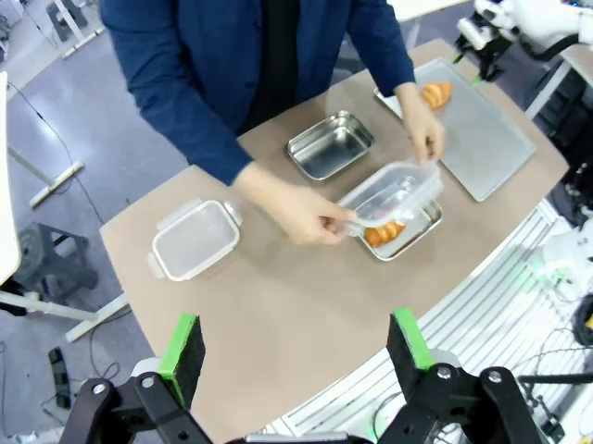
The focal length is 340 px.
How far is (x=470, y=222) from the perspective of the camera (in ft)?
2.360

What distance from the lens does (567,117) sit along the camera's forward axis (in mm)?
1627

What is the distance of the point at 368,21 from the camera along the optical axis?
24.35 inches

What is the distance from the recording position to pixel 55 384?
1386mm

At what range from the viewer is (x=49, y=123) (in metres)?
2.019

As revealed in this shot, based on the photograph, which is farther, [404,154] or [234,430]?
[404,154]

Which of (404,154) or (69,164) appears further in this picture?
(69,164)

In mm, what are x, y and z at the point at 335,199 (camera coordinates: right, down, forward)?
(89, -62, 751)

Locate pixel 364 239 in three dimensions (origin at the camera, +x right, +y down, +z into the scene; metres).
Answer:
(0.142, 0.025, 0.691)

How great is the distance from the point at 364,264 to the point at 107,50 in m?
2.853

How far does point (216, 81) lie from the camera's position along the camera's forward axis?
2.055 feet

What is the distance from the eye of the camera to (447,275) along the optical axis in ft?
2.236

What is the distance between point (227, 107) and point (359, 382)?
710 millimetres

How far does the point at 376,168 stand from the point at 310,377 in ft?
1.611

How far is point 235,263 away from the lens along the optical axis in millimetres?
710

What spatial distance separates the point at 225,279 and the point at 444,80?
0.828m

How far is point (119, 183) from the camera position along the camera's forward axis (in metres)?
1.798

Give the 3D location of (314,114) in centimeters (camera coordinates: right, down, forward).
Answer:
(4.7, -29.2, 83.6)

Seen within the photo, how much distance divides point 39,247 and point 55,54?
2.458 metres

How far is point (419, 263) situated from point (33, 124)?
2880 mm

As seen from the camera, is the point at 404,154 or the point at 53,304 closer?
the point at 404,154

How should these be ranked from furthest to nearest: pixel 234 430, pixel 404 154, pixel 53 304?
pixel 53 304 > pixel 404 154 > pixel 234 430

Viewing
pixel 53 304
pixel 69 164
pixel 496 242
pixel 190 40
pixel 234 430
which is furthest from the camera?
pixel 69 164
